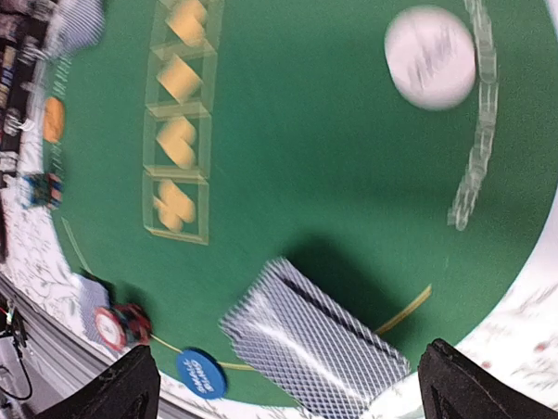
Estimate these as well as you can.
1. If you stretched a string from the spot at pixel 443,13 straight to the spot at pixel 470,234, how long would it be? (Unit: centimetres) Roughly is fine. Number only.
12
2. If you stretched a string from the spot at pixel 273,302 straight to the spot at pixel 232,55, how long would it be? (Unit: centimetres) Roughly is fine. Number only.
16
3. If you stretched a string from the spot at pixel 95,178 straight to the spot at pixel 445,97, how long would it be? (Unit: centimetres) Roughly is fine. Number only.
28
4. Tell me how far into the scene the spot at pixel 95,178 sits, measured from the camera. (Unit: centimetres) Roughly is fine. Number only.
26
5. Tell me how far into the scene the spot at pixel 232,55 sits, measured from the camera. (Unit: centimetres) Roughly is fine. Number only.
19
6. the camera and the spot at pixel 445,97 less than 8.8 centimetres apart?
No.
